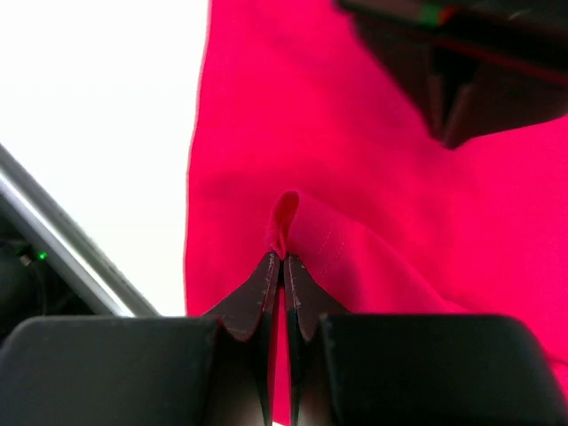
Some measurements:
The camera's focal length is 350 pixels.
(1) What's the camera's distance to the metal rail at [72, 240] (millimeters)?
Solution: It's about 209mm away.
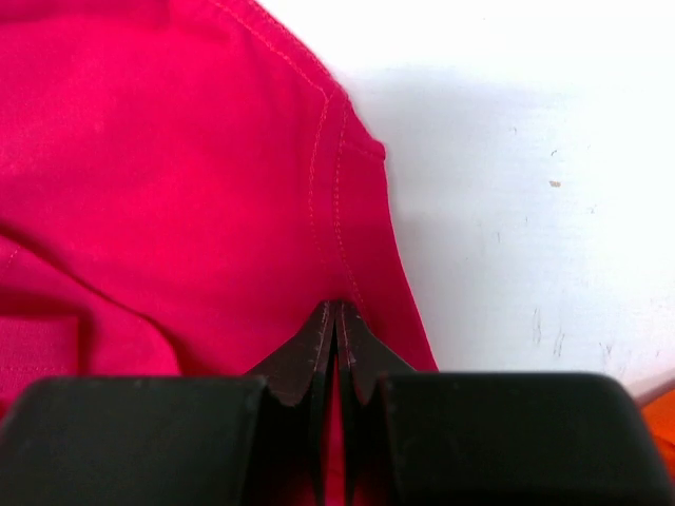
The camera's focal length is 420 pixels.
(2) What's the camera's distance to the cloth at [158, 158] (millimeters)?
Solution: It's about 138mm away.
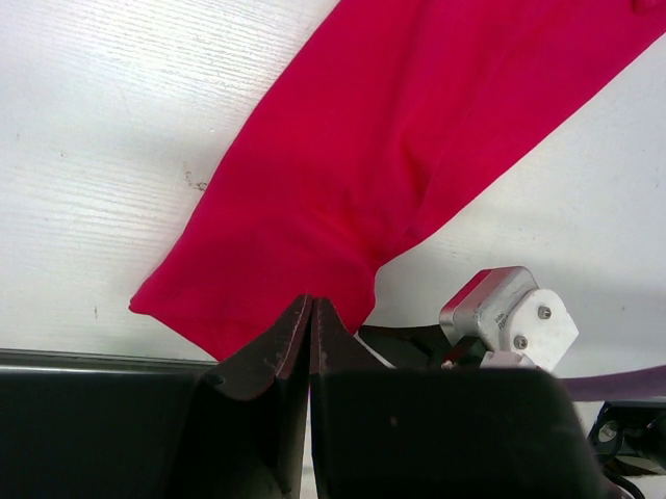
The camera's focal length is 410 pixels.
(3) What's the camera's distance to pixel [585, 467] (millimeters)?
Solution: It's about 31mm away.
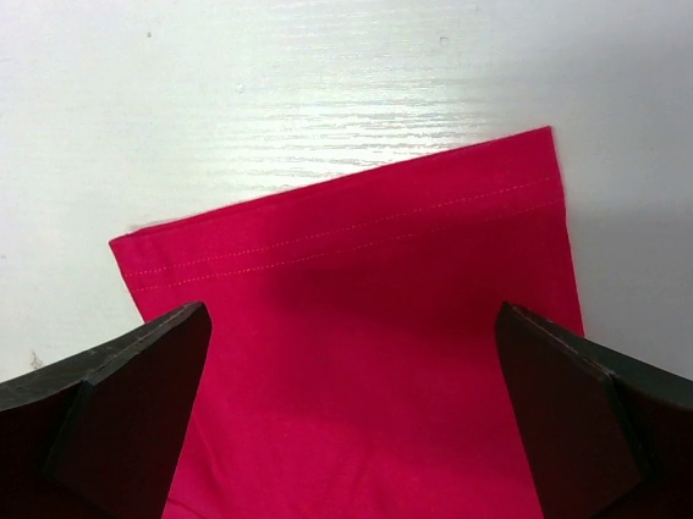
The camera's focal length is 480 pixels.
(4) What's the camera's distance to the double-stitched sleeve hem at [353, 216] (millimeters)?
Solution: It's about 165mm away.
